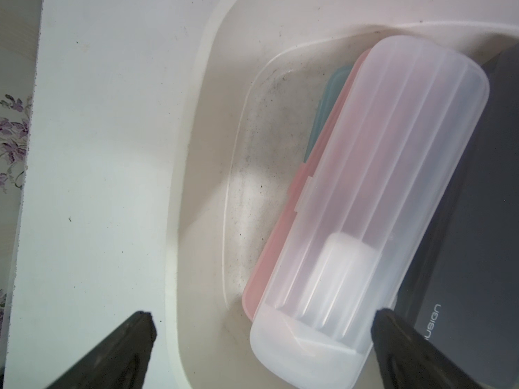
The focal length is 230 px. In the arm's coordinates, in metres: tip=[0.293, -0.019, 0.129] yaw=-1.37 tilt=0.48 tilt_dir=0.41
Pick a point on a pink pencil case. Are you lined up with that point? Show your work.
Pink pencil case: pixel (255, 288)
Going straight down, the gripper lands at: (275, 270)
Offset right in the picture ~ -0.016 m
Offset up in the picture ~ -0.016 m
Picture right, in the arm's axes = (cos(yaw), sin(yaw)) = (cos(-1.37), sin(-1.37)) = (0.199, -0.980)
Picture up, in the arm's axes = (-sin(yaw), cos(yaw)) = (0.980, 0.199)
Move = offset right * picture right + offset up * picture up = -0.016 * (0.199, -0.980) + (-0.016) * (0.980, 0.199) = (-0.019, 0.012) m
New position = tip + move = (0.293, -0.019) + (-0.019, 0.012) = (0.274, -0.007) m
Length of the move = sqrt((-0.019)**2 + 0.012**2) = 0.022 m
Lined up (within 0.02 m)? 0.022 >= 0.02, so no
